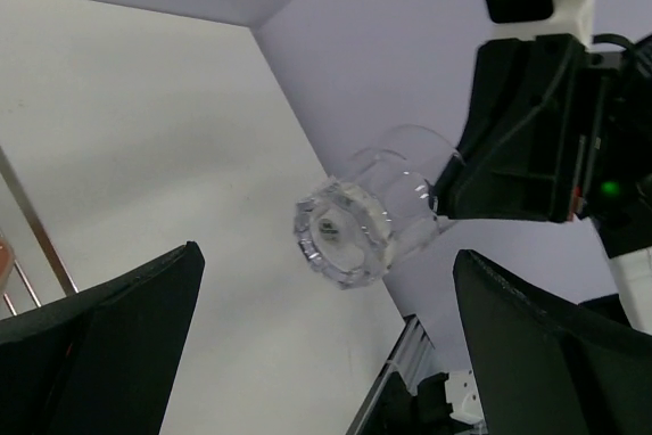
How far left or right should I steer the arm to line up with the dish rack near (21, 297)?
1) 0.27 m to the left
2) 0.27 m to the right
1) 0.27 m to the left
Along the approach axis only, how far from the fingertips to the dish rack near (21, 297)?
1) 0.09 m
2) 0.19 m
1) 0.09 m
